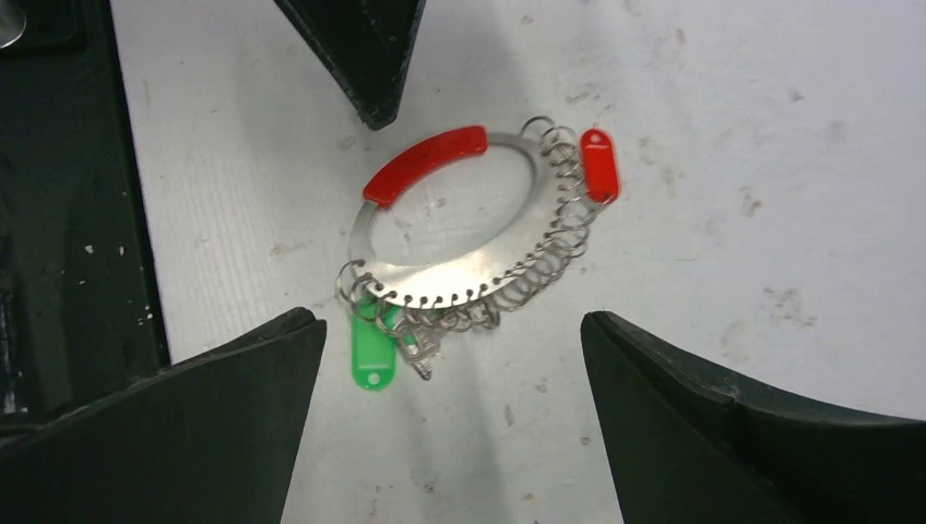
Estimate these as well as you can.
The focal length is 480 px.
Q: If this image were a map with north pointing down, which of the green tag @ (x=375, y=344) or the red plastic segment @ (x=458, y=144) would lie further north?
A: the green tag
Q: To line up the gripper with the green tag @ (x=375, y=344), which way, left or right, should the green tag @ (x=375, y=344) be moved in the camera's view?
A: right
